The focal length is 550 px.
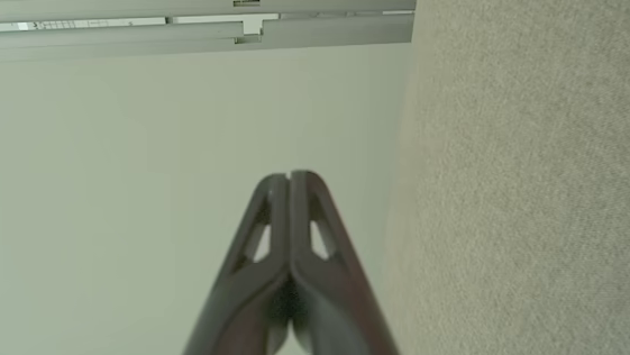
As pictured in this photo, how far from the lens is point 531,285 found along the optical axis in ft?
0.803

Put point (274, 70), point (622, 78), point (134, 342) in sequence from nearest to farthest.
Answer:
point (622, 78), point (274, 70), point (134, 342)

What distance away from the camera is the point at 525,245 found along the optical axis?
247mm

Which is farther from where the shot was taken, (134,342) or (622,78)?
(134,342)

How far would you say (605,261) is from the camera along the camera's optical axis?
0.197m

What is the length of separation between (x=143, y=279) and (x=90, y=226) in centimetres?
13.4

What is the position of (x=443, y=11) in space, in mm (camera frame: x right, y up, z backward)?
(74, 97, -323)

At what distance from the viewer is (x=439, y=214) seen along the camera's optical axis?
34.5 centimetres

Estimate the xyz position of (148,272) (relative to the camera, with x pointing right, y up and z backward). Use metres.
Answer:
(-0.269, -0.154, -0.876)

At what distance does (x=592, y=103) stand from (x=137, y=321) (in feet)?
2.922

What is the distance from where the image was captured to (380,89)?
29.01 inches

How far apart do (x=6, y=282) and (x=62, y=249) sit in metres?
0.121

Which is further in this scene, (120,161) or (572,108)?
(120,161)

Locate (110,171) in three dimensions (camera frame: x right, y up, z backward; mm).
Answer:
(-289, 8, -754)

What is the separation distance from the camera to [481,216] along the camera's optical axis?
0.286 m

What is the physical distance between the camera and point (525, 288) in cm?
25.1

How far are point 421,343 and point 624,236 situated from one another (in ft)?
0.757

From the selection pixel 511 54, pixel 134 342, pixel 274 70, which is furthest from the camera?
pixel 134 342

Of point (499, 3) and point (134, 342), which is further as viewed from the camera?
point (134, 342)

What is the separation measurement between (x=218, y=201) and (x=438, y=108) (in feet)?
1.738

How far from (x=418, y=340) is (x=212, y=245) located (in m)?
0.512

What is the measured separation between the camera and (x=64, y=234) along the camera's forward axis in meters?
0.808

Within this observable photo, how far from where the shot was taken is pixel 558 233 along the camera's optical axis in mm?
222
